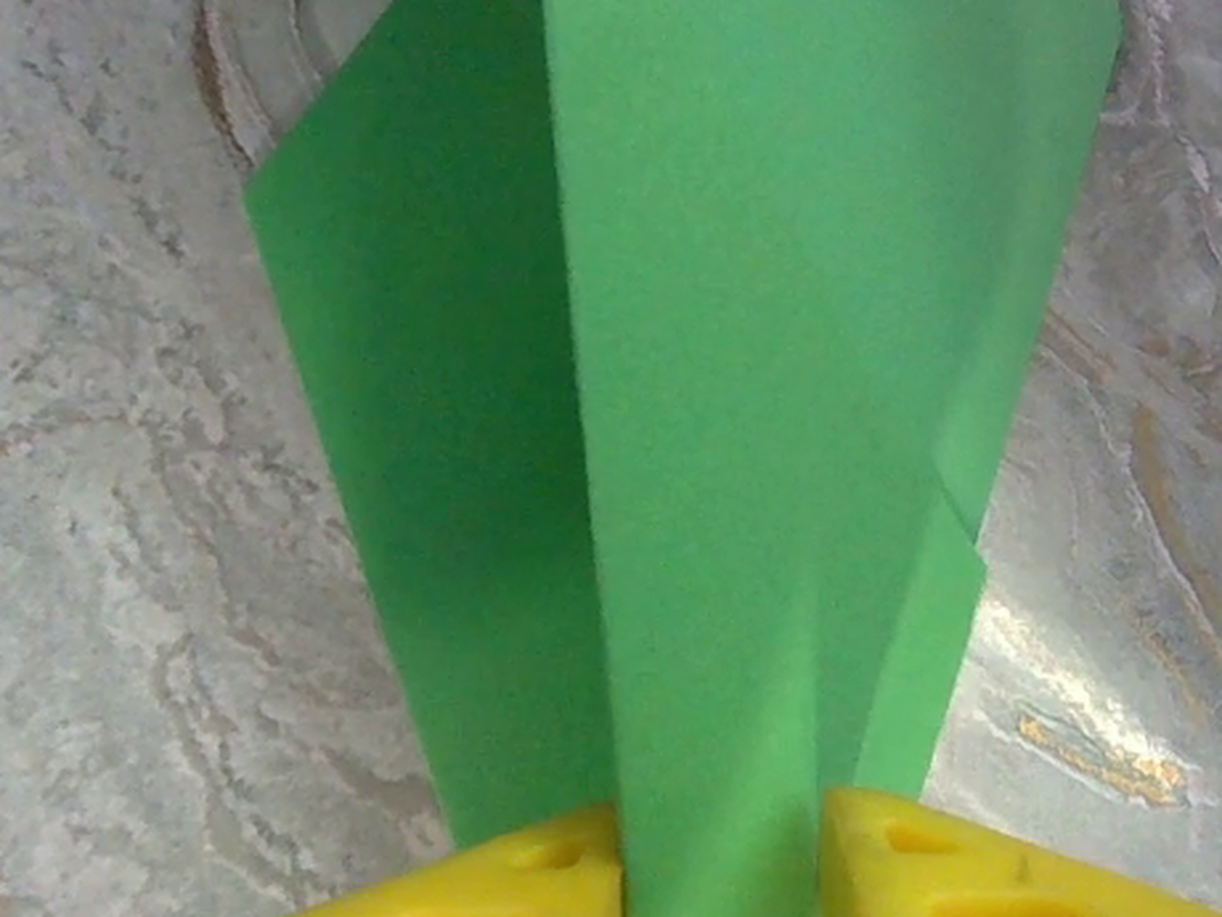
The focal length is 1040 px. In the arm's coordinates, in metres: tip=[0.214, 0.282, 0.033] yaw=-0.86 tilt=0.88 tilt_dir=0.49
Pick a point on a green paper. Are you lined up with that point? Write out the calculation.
Green paper: pixel (791, 406)
Spot straight below the gripper: (739, 846)
Offset right in the picture: about 0.003 m
Offset up in the picture: about 0.040 m
Picture right, in the arm's axes = (cos(yaw), sin(yaw)) = (cos(-0.86), sin(-0.86)) = (0.652, -0.758)
Picture up, in the arm's axes = (-sin(yaw), cos(yaw)) = (0.758, 0.652)
Move = offset right * picture right + offset up * picture up = 0.003 * (0.652, -0.758) + 0.040 * (0.758, 0.652) = (0.032, 0.024) m
Goal = tip + move = (0.214, 0.282) + (0.032, 0.024) = (0.246, 0.306) m
Distance to move = sqrt(0.032^2 + 0.024^2) = 0.040 m
Lined up (within 0.02 m)? 0.040 >= 0.02, so no
